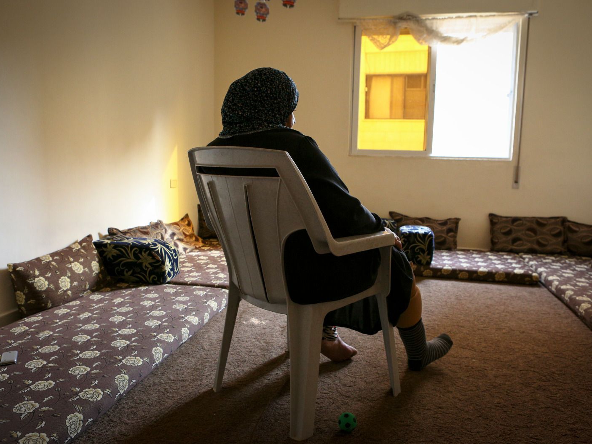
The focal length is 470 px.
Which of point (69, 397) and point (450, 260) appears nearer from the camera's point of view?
point (69, 397)

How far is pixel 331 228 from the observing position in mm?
1505

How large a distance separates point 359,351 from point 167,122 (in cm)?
269

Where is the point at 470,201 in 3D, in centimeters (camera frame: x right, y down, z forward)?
(166, -19, 449)

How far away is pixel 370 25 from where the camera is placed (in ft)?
14.6

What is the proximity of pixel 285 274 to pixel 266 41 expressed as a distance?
3.84 m

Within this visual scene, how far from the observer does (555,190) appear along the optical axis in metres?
4.33

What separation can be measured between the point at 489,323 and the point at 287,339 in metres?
1.17

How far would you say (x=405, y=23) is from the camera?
14.3 feet

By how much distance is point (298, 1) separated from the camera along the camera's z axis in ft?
15.2

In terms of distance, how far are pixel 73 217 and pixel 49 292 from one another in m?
0.60

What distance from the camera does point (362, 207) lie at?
62.2 inches

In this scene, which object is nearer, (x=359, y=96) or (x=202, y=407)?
(x=202, y=407)

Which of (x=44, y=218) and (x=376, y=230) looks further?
(x=44, y=218)

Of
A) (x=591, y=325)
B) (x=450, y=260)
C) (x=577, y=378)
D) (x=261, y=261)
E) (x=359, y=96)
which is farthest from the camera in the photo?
(x=359, y=96)

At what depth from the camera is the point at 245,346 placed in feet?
7.43

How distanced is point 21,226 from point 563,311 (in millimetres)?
3148

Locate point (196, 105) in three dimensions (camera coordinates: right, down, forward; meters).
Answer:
(-0.96, -1.12, 4.53)

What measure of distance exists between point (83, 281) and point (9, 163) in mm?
732

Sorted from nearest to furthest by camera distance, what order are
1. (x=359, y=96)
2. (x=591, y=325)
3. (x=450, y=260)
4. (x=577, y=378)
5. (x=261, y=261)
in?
(x=261, y=261) < (x=577, y=378) < (x=591, y=325) < (x=450, y=260) < (x=359, y=96)

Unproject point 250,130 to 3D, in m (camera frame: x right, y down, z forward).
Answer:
(-0.15, -0.31, 1.57)

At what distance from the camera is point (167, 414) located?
1651 mm

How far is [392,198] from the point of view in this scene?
4646mm
